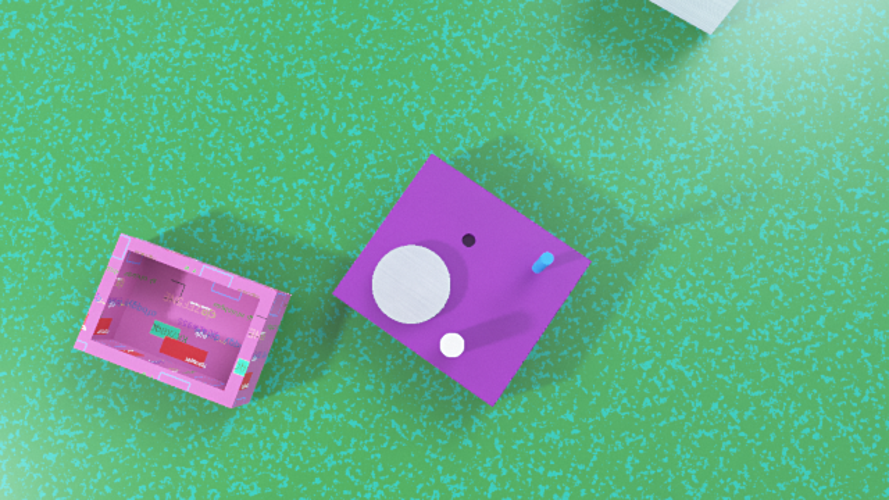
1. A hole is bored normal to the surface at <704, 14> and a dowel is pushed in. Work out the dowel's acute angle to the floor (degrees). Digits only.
0
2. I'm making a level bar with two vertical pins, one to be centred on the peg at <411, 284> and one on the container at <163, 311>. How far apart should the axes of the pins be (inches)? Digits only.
5
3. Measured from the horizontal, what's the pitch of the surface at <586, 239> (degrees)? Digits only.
0
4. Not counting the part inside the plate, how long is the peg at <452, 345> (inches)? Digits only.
1
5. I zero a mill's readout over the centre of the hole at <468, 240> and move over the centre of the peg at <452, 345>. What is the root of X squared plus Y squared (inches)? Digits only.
2
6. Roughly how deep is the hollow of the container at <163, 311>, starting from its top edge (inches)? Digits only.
1
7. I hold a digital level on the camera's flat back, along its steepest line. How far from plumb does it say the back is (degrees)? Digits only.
83
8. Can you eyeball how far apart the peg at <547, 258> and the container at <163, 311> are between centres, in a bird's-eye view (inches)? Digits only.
7
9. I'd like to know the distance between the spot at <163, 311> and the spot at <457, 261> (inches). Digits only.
7
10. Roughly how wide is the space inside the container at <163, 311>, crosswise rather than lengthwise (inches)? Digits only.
2
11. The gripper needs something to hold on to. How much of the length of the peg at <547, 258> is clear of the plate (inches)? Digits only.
2
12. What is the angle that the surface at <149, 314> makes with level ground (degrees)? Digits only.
0
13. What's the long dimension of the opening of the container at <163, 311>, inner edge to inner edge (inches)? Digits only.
3
